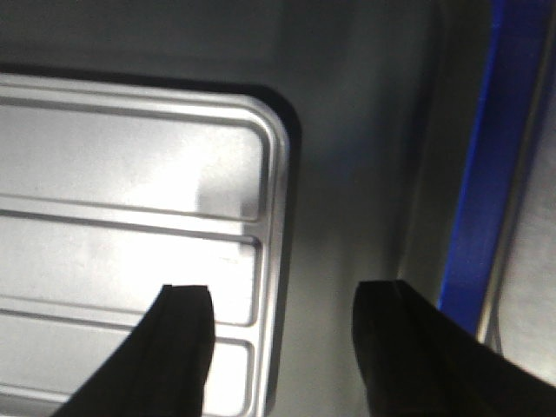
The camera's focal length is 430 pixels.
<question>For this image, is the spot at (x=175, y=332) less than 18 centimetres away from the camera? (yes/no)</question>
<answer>yes</answer>
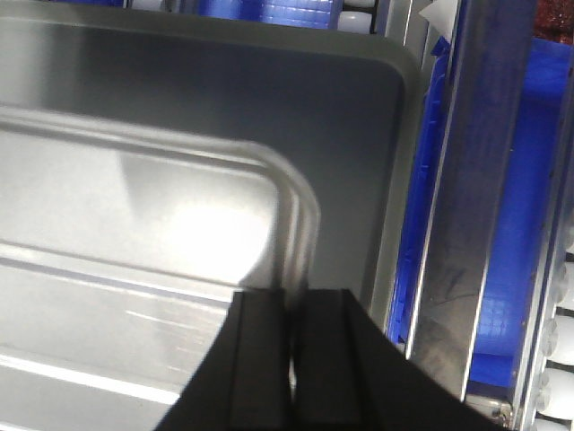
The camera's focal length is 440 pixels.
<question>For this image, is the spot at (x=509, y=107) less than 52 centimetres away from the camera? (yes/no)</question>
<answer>yes</answer>
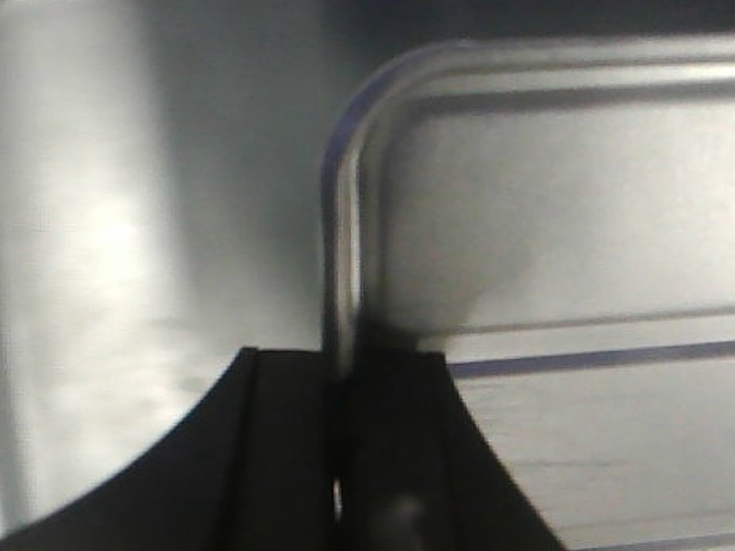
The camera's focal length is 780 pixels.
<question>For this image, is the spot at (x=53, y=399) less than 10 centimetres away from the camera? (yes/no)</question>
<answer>no</answer>
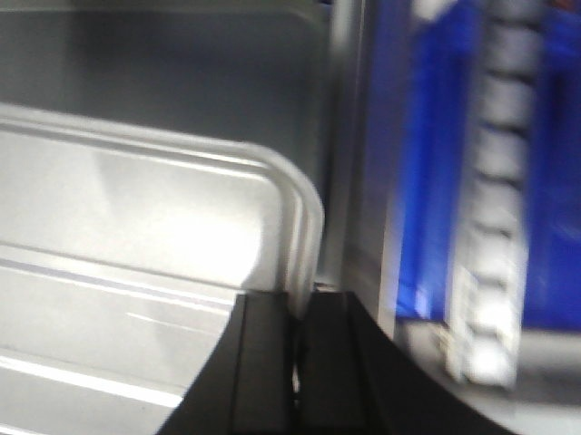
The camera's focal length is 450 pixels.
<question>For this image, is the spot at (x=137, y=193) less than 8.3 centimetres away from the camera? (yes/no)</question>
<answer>no</answer>
